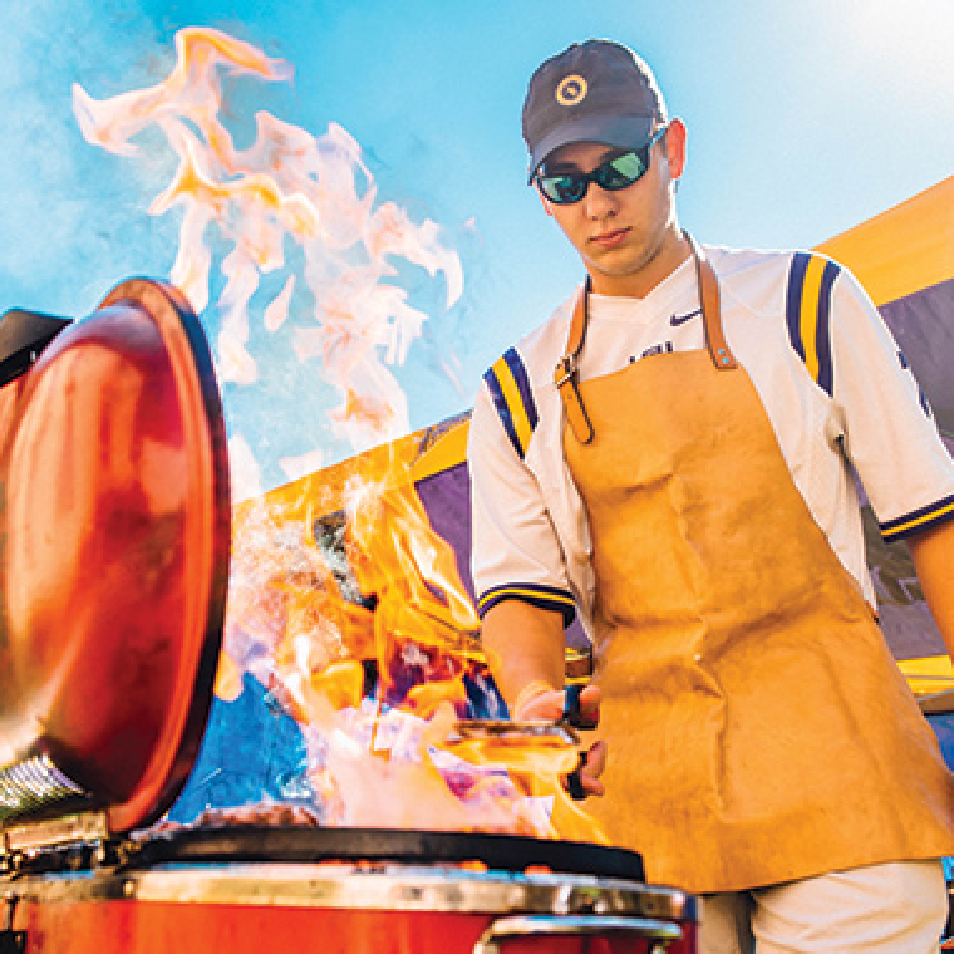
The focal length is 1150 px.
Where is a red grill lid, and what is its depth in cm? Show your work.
Position in the image: (79, 561)
Edges: (43, 756), (124, 284)
Size in the image = √((124 − 43)² + (756 − 284)²) = 479 px
Physical size ≈ 43.7 cm
Depth = focal length × physical size / size in the image = 1150 × 43.7 / 479 = 104.9 cm
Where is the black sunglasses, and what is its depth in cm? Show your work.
Position in the image: (601, 176)
Edges: (543, 197), (666, 131)
Size in the image = √((666 − 543)² + (197 − 131)²) = 140 px
Physical size ≈ 16.9 cm
Depth = focal length × physical size / size in the image = 1150 × 16.9 / 140 = 138.8 cm
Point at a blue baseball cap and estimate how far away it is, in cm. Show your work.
Position in the image: (591, 101)
Edges: (523, 124), (653, 81)
Size in the image = √((653 − 523)² + (124 − 81)²) = 137 px
Physical size ≈ 16.7 cm
Depth = focal length × physical size / size in the image = 1150 × 16.7 / 137 = 140.2 cm
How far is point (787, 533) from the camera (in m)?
1.264
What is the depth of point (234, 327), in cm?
154.2
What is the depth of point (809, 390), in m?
1.294
